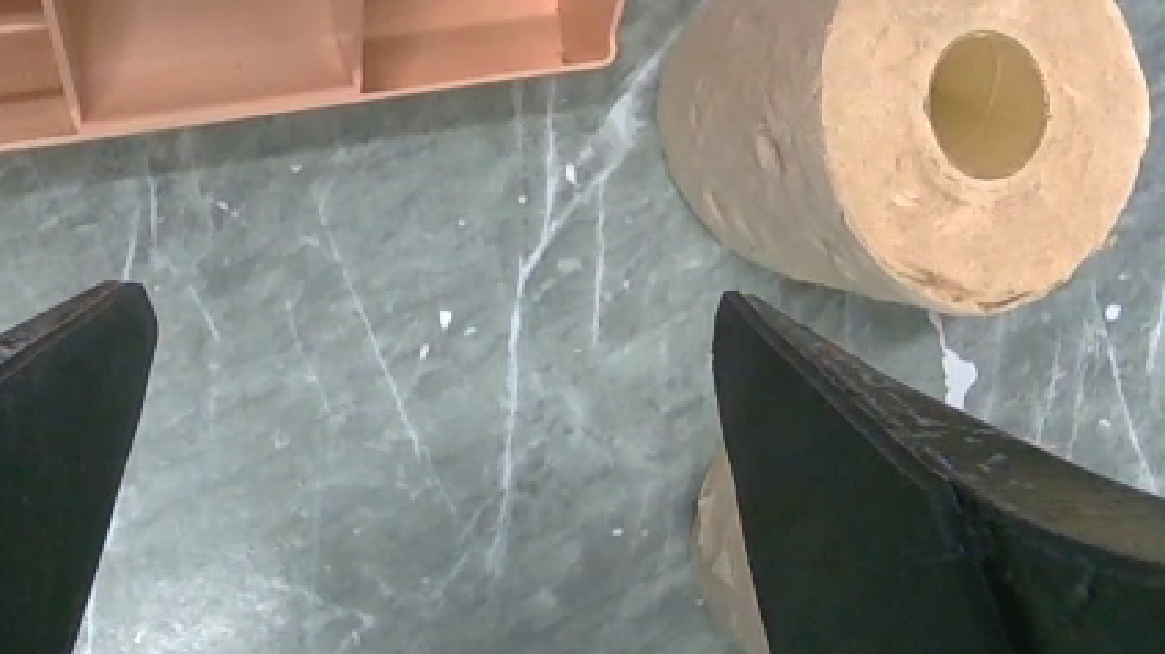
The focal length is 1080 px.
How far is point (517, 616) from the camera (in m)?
0.38
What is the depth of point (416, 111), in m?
0.37
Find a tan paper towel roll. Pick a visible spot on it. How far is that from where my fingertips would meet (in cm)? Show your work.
Where the fingertips would meet: pixel (478, 324), depth ≈ 14.9 cm
Tan paper towel roll: pixel (902, 114), depth ≈ 29.2 cm
Forward = object depth - fingertip depth = 29.2 - 14.9 = 14.3 cm
Right of the fingertips ≈ 11.7 cm
Down from the fingertips ≈ -3.9 cm
Total distance = √(forward² + right² + down²) = √(14.3² + 11.7² + (-3.9)²) = 18.9 cm
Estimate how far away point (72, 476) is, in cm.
12.4
